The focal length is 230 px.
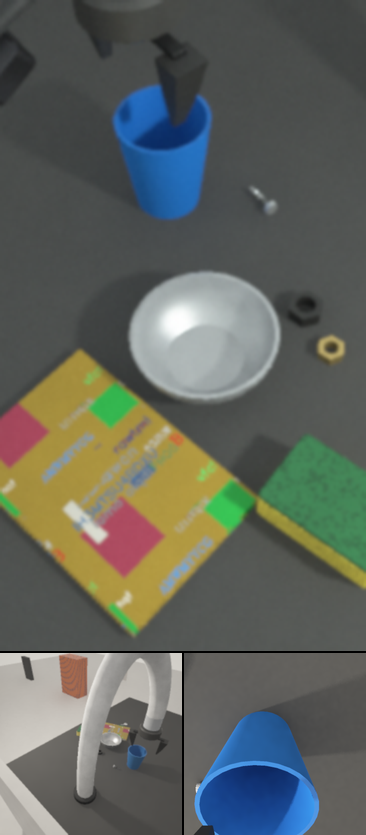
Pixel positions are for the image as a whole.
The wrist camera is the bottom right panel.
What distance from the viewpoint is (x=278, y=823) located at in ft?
0.59

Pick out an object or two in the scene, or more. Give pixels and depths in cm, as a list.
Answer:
- cup [258,790]: 20.9 cm

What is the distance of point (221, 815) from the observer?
17.3 cm

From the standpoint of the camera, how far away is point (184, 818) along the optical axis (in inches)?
11.49

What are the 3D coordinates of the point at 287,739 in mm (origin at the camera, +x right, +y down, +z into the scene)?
(10, -3, 174)

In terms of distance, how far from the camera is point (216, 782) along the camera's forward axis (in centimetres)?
17.6

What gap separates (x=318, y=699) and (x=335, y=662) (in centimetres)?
3.5

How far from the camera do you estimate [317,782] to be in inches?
10.34

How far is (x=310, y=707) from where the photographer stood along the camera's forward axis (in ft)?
0.70

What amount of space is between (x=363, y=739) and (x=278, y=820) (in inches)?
4.71

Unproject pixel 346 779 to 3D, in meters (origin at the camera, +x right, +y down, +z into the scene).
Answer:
(0.082, 0.041, 0.261)

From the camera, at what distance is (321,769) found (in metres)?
0.25

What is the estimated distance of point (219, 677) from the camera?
0.20 m
